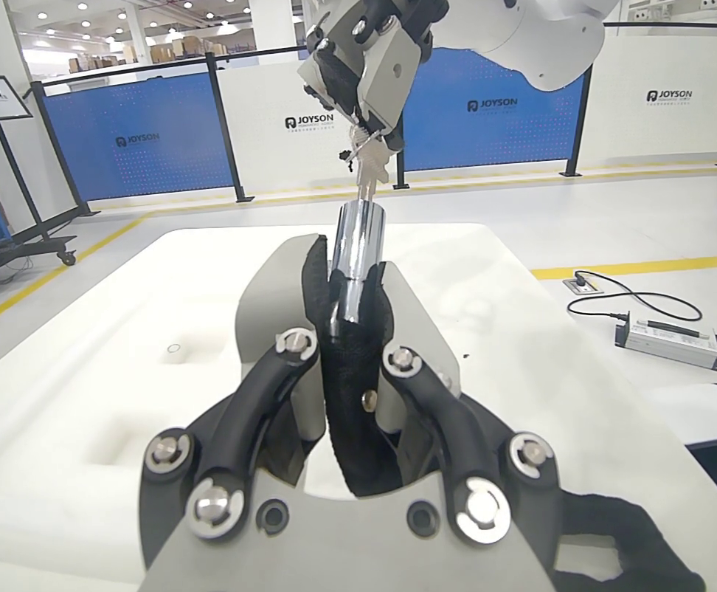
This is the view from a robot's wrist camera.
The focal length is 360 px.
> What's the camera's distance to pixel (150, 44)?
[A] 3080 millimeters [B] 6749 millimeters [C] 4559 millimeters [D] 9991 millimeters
[C] 4559 millimeters
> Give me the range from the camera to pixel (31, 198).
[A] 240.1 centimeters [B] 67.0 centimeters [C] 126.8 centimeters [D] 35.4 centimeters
[A] 240.1 centimeters
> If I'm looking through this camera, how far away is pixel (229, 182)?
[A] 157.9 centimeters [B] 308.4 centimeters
[B] 308.4 centimeters
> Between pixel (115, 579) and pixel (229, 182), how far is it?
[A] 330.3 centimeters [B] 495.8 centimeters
[A] 330.3 centimeters
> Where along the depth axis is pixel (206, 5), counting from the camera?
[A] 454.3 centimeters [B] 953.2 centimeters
[A] 454.3 centimeters
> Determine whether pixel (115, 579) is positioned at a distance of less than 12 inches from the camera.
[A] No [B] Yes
[B] Yes
